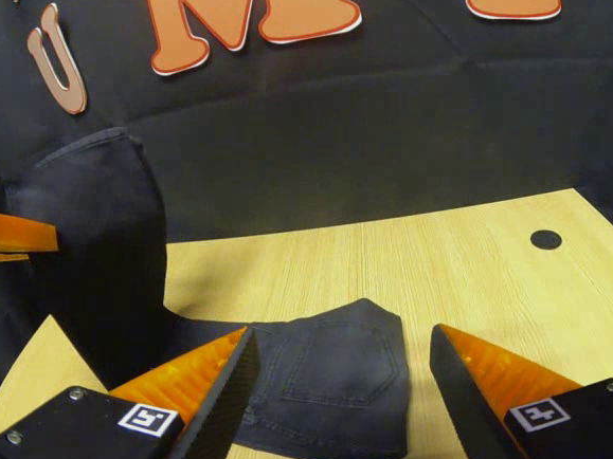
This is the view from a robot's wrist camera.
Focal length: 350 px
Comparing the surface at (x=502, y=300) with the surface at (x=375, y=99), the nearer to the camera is the surface at (x=502, y=300).
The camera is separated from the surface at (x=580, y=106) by 16.3 in.
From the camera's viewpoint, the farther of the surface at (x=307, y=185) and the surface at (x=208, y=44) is the surface at (x=307, y=185).
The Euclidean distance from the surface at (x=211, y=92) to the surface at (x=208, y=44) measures 3.7 in.
